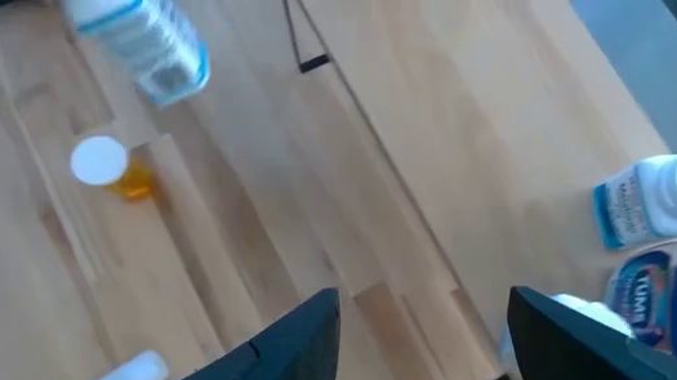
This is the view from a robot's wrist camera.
Prompt: how much left or right till im lined up with the white bottle at (662, 200)
[A] left 143 mm
[B] right 143 mm
Response: B

Prompt: How far does the TCP still need to travel forward to reach the level of the white bottle at (662, 200)?
[A] 130 mm
[B] 239 mm
Response: A

